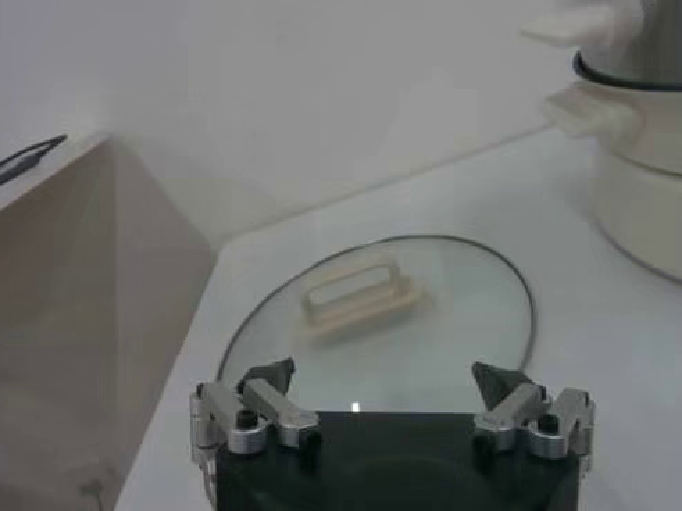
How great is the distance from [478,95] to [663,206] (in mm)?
347

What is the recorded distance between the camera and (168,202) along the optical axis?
0.67m

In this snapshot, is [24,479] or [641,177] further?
[24,479]

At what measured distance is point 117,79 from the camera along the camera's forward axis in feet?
1.94

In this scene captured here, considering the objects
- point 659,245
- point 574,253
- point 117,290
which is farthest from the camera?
point 117,290

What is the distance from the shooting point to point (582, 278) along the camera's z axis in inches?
14.12

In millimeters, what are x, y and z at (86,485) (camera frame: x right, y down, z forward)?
(-542, 491, 997)

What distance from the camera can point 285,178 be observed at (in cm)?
65.2

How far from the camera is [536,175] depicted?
20.30 inches

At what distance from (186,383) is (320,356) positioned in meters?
0.14

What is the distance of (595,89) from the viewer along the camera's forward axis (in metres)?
0.30

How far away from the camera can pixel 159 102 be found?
1.984 feet

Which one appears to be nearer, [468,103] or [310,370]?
[310,370]

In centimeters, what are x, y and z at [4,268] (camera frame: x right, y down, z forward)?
(-51.5, 2.0, 72.6)

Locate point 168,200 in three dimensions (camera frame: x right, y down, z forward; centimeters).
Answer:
(-24.7, -7.9, 67.3)

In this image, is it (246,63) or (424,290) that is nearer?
(424,290)

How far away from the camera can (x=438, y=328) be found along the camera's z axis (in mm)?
374

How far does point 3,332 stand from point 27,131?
14.28 inches

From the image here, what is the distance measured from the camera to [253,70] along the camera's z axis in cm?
58.2

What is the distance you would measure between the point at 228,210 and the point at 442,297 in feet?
1.28

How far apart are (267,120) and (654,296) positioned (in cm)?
48.7

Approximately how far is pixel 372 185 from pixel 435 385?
1.246 feet

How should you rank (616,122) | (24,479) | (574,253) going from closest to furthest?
(616,122)
(574,253)
(24,479)
